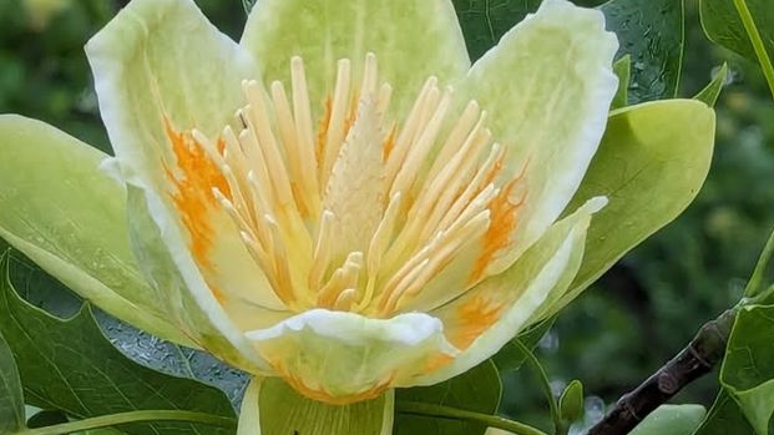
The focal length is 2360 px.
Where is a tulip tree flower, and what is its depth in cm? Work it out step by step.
Pixel: (319, 202)
Edges: (100, 303), (615, 45)
Size in pixels = √((615 - 100)² + (303 - 45)²) = 576 px
Physical size ≈ 6.1 cm
Distance = focal length × physical size / size in pixels = 2360 × 6.1 / 576 = 25.0 cm
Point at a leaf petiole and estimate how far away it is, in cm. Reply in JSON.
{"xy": [767, 72], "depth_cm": 25.4}
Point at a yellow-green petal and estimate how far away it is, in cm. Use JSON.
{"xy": [142, 122], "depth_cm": 24.4}
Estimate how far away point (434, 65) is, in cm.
26.0
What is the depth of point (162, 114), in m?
0.249
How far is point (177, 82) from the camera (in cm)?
25.2
